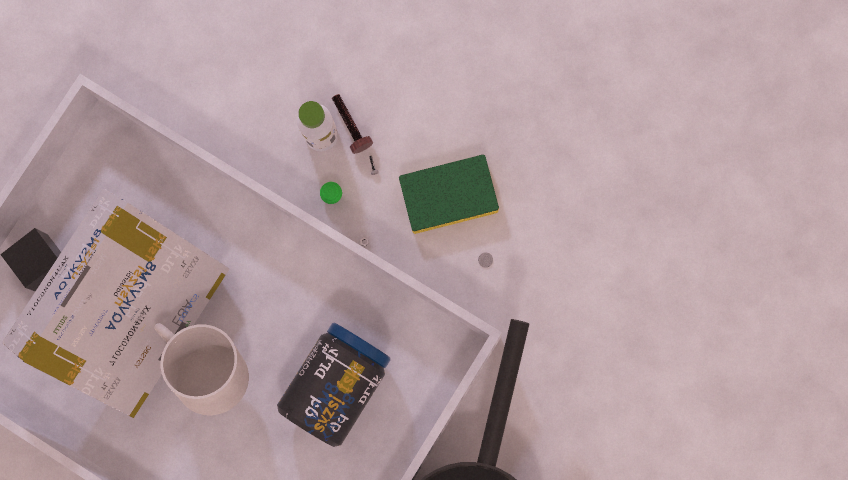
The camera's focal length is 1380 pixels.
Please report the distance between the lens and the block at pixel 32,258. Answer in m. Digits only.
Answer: 1.66
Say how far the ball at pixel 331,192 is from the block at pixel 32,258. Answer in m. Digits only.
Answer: 0.37
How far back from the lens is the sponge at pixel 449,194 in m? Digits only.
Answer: 1.68
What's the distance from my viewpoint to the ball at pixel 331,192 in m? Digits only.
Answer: 1.69
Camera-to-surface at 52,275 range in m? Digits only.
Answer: 1.57
